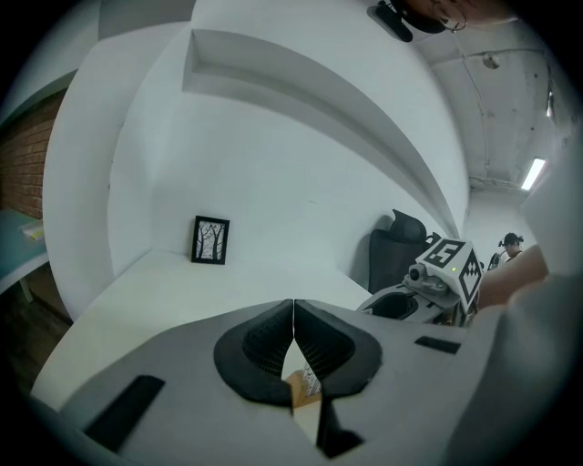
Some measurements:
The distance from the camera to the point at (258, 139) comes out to 40.6 cm.
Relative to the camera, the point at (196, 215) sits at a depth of 38.0 cm.
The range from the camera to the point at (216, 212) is 41.7 cm.
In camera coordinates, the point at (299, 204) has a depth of 52.1 cm.
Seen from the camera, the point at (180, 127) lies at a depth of 30.0 cm.
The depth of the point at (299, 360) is 19.7 cm.
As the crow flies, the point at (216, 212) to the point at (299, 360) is 45.6 cm.
